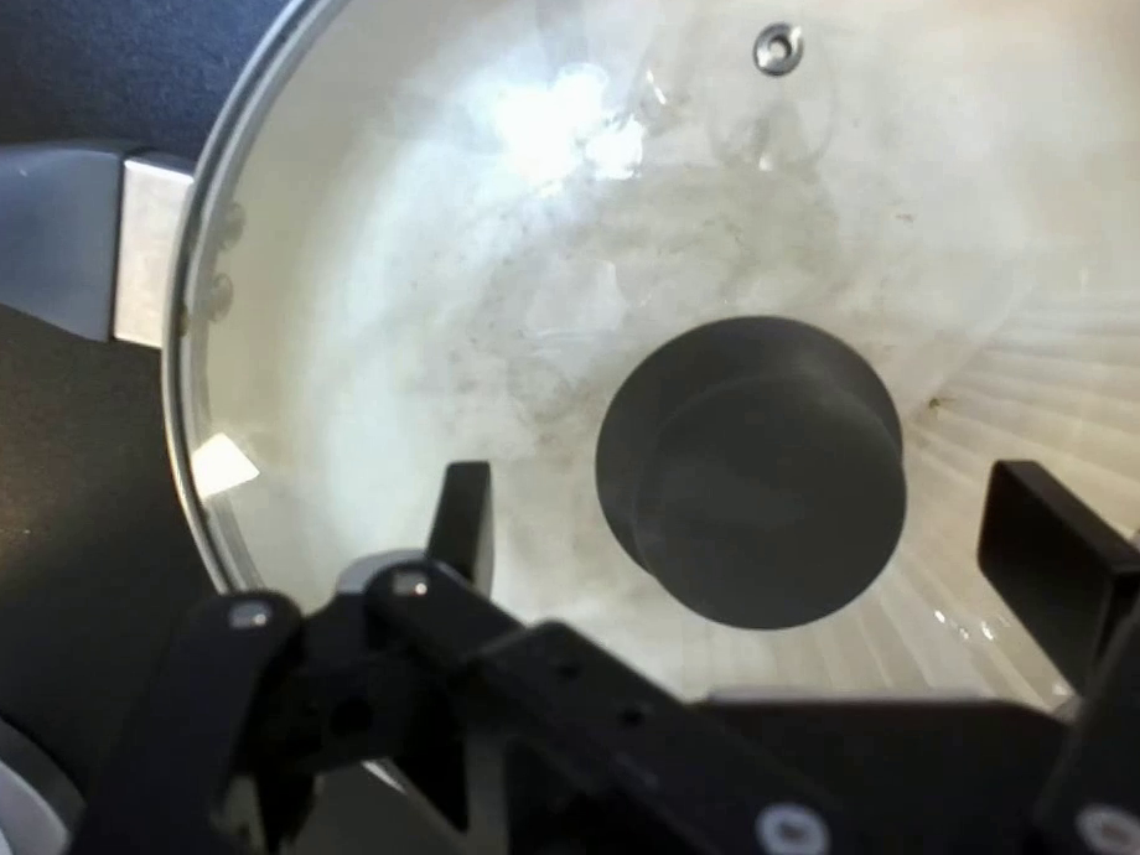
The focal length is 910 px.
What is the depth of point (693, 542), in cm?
18.6
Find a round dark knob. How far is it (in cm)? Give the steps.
Pixel: (750, 481)
Edge pixels: (750, 317), (750, 627)
Apparent size = 627 - 317 = 310 px
Real size ≈ 6.5 cm
Distance from the camera = focal length · real size / apparent size = 910 · 6.5 / 310 = 19.1 cm
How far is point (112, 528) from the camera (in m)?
0.322
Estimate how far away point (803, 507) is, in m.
0.181
